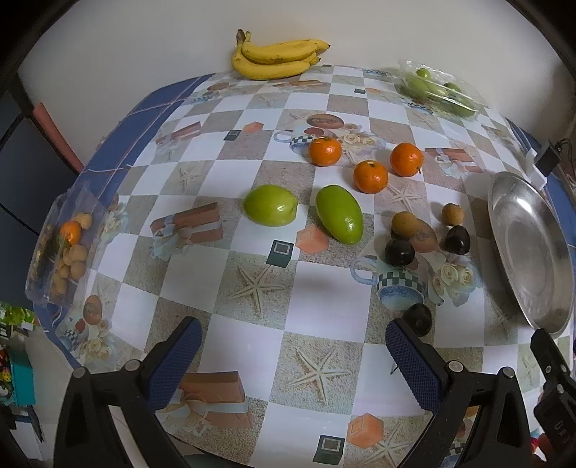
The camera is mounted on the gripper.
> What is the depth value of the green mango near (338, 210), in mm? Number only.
179
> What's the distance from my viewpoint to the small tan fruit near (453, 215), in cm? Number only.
18
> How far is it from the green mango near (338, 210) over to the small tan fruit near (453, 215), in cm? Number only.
13
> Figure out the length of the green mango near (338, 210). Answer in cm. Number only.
6
